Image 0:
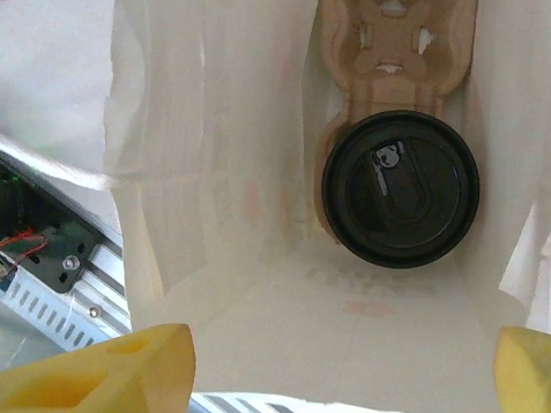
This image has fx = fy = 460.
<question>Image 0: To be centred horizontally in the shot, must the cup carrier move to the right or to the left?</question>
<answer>Left</answer>
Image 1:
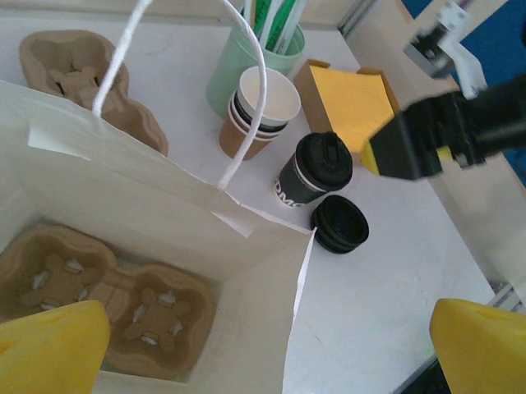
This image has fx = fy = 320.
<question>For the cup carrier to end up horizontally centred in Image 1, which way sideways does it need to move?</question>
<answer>Right</answer>
